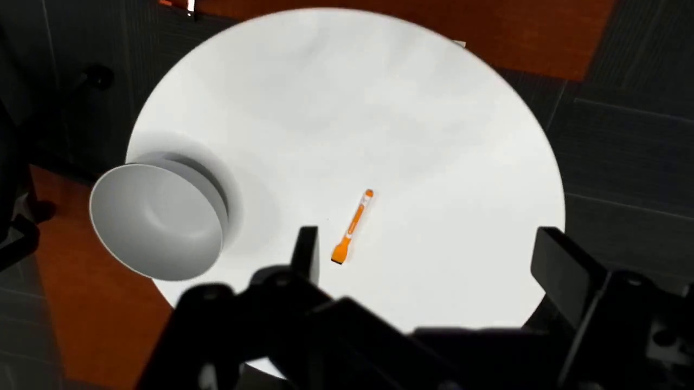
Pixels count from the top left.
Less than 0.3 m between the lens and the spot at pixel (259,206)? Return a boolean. False
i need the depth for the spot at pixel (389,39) Approx. 0.43 m
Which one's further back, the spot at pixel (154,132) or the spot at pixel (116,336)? The spot at pixel (116,336)
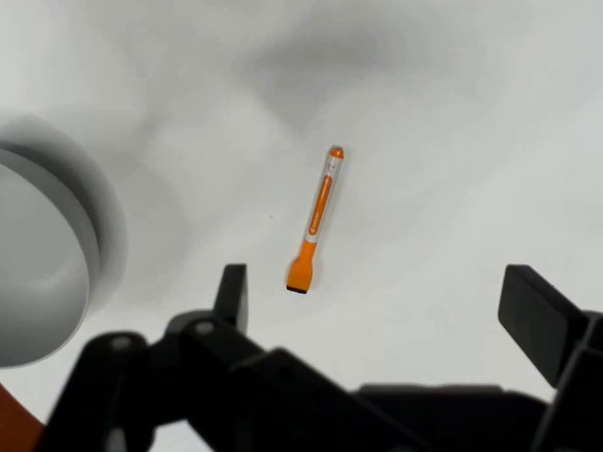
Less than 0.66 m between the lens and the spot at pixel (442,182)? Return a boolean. True
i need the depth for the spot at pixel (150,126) Approx. 0.34 m
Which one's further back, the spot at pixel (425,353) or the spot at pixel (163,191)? The spot at pixel (425,353)
